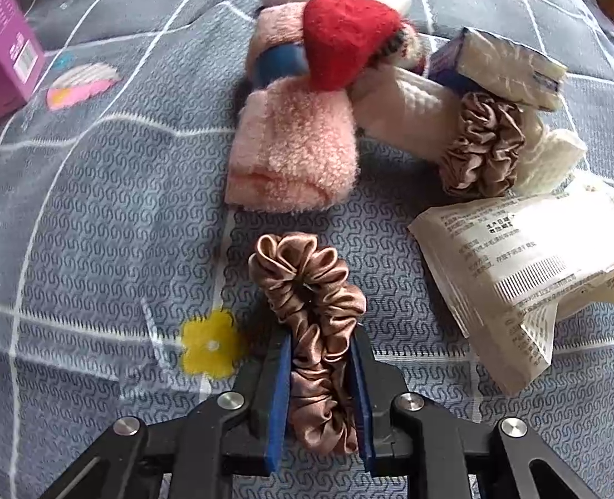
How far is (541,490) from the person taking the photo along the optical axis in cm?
4.7

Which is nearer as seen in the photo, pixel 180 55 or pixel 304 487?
pixel 304 487

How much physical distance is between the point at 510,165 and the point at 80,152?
0.21 metres

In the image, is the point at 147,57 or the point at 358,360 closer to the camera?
the point at 358,360

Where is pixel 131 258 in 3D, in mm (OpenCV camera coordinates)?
(-78, 4, 138)

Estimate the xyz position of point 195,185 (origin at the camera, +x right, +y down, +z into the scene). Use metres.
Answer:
(-0.052, -0.030, 0.153)

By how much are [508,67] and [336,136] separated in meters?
0.08

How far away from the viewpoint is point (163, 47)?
0.630 feet

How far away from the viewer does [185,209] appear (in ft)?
0.48

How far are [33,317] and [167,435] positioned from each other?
111 mm

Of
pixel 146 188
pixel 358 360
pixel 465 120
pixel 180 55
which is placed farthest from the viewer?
pixel 180 55

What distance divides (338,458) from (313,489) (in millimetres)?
16

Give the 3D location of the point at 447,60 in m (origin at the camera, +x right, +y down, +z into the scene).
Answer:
(0.061, -0.083, 0.124)

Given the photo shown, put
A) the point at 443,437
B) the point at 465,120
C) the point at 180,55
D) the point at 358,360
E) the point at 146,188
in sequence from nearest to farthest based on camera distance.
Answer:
the point at 443,437, the point at 358,360, the point at 465,120, the point at 146,188, the point at 180,55

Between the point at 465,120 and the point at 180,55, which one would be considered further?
the point at 180,55

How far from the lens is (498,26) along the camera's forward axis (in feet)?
0.67

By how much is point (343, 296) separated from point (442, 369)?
0.05 m

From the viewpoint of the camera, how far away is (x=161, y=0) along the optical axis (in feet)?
0.73

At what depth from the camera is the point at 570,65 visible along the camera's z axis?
195 millimetres

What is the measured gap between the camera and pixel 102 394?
0.11m

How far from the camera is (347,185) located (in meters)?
0.13

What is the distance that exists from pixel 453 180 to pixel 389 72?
5.6 cm

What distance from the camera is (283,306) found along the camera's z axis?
11.3 cm
